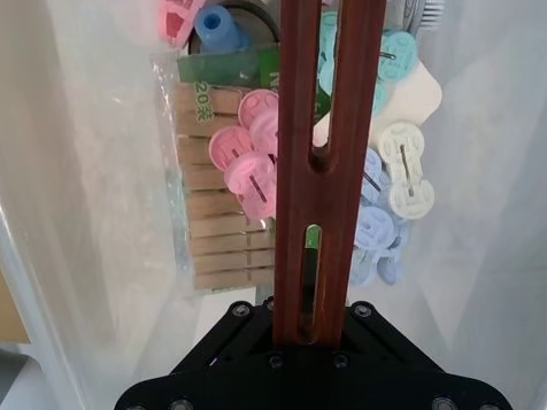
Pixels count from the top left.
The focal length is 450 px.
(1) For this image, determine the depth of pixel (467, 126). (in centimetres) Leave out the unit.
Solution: 28.6
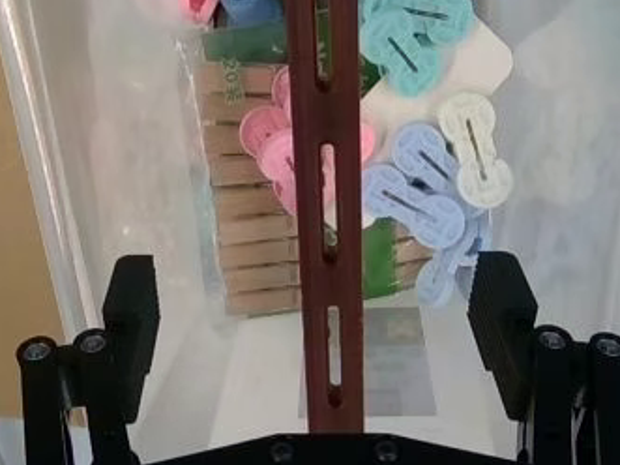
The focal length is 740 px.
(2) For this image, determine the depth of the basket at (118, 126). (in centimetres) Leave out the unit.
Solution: 37.8
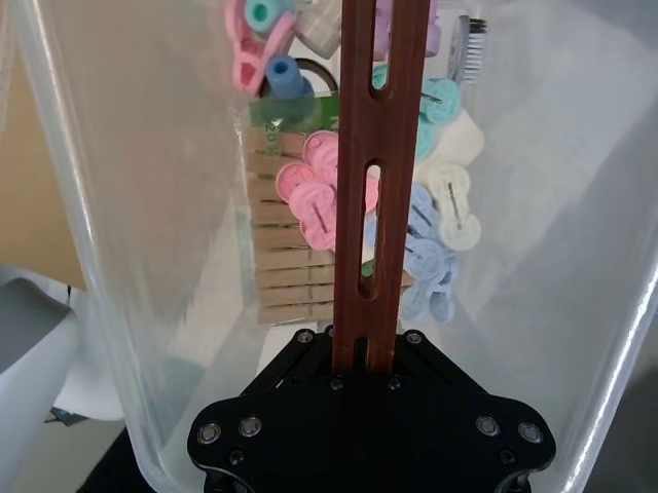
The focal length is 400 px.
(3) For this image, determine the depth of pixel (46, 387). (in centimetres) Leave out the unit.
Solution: 54.8
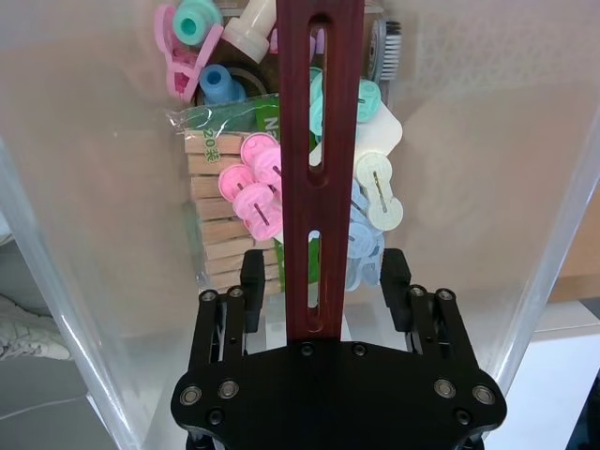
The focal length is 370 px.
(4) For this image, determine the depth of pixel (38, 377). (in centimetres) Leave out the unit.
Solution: 111.4
